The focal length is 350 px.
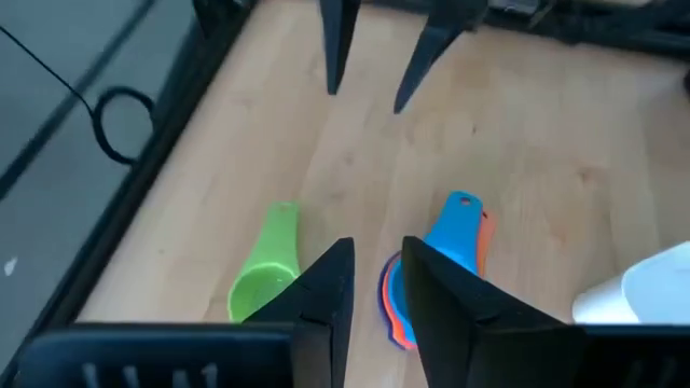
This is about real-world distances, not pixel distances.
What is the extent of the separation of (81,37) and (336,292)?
87.52 inches

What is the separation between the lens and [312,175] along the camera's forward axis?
39.0 centimetres

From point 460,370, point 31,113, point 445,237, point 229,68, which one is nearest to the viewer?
point 460,370

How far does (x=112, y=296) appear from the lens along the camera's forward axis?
33.0cm

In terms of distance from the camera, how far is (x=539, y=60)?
18.45 inches

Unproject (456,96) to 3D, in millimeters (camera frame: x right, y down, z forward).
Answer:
(137, -128, 440)

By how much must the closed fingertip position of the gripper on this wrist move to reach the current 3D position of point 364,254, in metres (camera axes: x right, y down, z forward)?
(0.007, 0.038, 0.240)

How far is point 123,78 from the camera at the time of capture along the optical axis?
61.52 inches

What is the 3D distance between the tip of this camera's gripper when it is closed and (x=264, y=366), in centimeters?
7.6

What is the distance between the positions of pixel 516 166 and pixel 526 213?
0.193 feet

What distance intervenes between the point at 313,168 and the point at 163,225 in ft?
0.554

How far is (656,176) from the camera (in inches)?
15.30

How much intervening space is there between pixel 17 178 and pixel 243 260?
1.583 m

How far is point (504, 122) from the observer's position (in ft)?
1.386

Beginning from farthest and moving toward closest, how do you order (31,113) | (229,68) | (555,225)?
1. (31,113)
2. (229,68)
3. (555,225)

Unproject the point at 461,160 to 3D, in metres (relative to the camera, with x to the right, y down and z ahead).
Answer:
(0.130, -0.043, 0.399)

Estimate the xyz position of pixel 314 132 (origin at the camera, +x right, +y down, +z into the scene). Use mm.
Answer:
(-40, -78, 416)

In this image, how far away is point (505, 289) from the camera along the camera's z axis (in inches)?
13.15

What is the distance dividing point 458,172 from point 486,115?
0.093m

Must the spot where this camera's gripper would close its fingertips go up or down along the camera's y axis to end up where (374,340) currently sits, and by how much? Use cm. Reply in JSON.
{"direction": "down", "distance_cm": 10.9}

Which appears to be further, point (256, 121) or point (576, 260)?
point (256, 121)

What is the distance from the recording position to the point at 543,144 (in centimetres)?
40.8

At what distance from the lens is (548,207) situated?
0.372m

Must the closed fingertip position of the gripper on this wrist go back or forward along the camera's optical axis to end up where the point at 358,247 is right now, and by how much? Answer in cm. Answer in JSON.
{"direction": "forward", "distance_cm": 24.3}

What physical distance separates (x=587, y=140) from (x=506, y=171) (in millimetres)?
114

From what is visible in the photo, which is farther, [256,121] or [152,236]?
[256,121]

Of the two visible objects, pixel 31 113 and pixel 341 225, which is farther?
pixel 31 113
